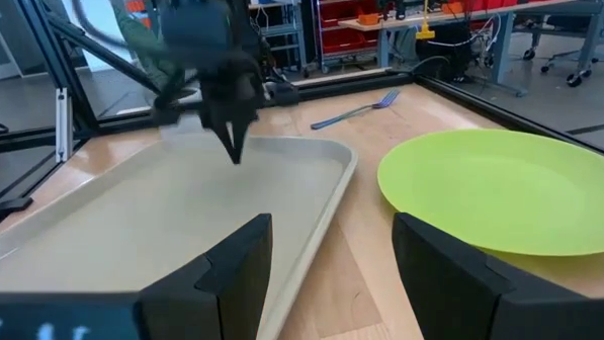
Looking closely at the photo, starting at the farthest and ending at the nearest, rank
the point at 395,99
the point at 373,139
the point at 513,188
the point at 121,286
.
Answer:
the point at 395,99
the point at 373,139
the point at 513,188
the point at 121,286

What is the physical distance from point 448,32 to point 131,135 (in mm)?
2776

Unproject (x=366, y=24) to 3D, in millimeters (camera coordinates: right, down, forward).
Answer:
(483, -1083, 2434)

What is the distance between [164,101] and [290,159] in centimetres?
19.2

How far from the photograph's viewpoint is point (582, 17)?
2645 millimetres

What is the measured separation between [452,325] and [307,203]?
0.312 m

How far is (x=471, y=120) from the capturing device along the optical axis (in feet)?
1.703

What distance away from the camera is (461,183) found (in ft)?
1.249

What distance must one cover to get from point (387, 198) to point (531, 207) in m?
0.144

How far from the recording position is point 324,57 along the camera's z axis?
141.98 inches

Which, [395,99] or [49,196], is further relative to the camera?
[395,99]

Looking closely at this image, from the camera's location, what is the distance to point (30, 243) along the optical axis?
1.257ft

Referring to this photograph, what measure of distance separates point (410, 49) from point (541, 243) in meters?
3.013

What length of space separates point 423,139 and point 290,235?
23.8 cm

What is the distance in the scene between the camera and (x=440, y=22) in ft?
7.583

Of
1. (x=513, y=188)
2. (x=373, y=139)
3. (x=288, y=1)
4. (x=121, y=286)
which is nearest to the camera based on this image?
(x=121, y=286)

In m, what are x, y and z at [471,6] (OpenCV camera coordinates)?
(1.208, -1.161, 2.308)

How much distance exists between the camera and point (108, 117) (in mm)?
722

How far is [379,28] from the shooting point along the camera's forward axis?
254.2cm

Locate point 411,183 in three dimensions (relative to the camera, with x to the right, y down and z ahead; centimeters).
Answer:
(12.9, 1.6, 38.7)

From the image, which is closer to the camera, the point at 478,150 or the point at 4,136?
the point at 478,150

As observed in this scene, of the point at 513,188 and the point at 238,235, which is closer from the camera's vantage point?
the point at 238,235

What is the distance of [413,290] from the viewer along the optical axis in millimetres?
90
